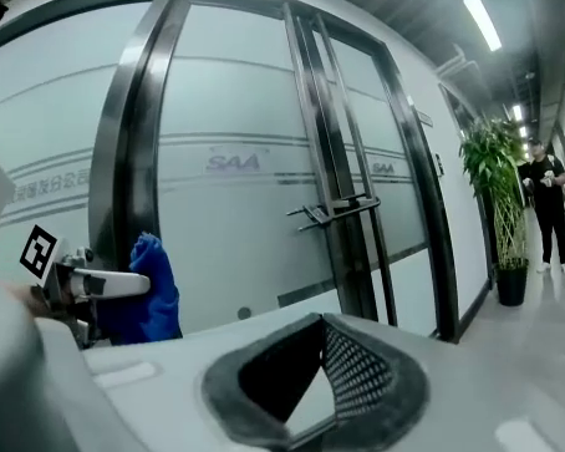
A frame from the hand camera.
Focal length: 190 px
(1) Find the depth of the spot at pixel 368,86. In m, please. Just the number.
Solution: 1.054
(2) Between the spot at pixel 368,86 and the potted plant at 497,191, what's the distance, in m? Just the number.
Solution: 1.494
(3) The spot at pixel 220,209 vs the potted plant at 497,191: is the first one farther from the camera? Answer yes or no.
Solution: no
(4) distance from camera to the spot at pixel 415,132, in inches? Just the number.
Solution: 41.9
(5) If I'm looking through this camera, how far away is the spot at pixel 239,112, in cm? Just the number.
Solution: 72.4
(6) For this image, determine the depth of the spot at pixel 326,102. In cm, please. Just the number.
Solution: 86.2
